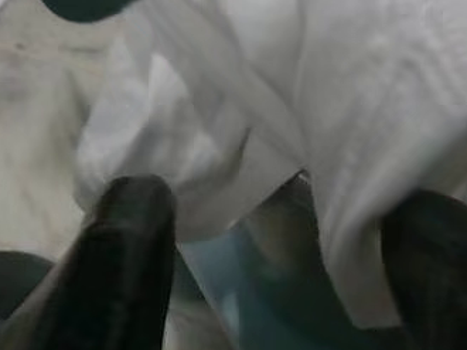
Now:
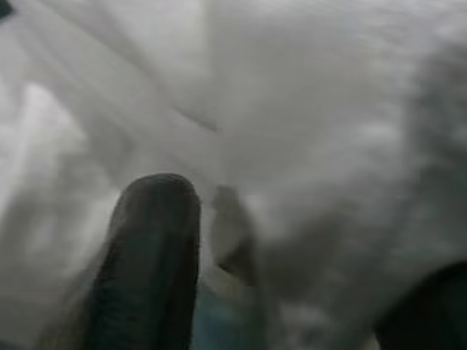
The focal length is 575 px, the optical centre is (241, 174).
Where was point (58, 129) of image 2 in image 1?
[173, 83]
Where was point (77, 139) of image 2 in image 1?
[182, 96]
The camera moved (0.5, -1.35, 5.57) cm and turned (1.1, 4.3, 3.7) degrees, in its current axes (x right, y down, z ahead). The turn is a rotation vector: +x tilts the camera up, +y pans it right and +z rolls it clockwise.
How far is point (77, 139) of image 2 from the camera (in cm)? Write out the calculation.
Same point in image 1: (182, 96)
Lens distortion: small
With the camera's turn undone = (182, 96) rotated by (-1.1, -4.3, -3.7) degrees = (134, 112)
Parallax in x = 134 - 77 = 57 px
Pixels from centre = 134 - 241 = -107 px
Depth = (focal length × move right - pixels from centre × move ahead) / parallax = (575 × 0.5 - (-107) × 5.57) / 57 = (287.5 - (-595.99)) / 57 = 883.49 / 57 = 15.5 cm
